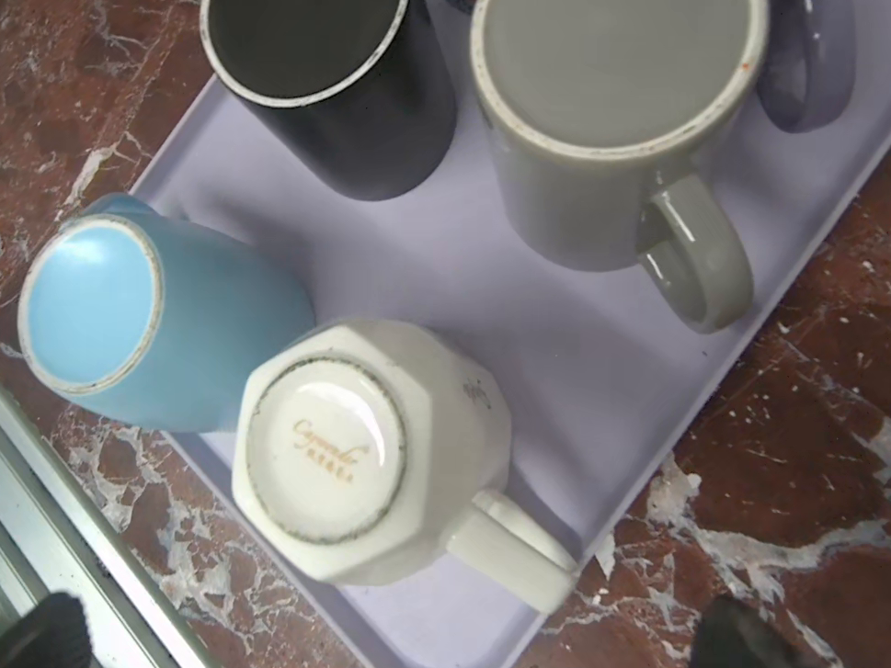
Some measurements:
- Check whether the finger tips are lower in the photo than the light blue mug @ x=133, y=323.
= yes
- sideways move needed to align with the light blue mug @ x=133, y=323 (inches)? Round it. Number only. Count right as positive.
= -3
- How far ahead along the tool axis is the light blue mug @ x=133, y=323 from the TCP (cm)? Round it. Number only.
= 11
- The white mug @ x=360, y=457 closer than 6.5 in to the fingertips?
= yes
